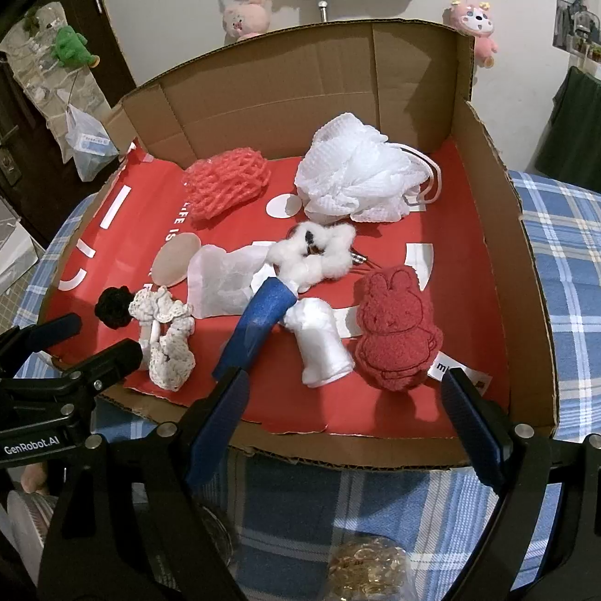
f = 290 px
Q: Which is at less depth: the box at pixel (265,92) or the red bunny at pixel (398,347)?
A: red bunny
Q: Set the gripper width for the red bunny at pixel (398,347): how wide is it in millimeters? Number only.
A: 42
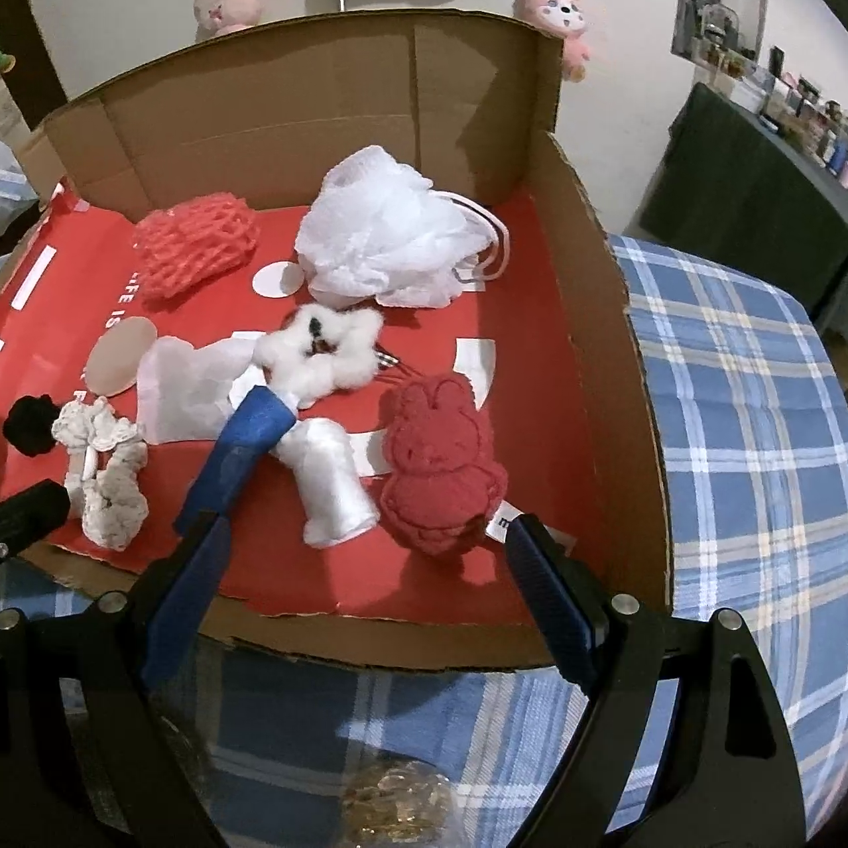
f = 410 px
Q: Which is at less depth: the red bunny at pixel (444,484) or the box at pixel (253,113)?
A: red bunny
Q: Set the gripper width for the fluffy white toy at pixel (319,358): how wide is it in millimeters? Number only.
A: 57
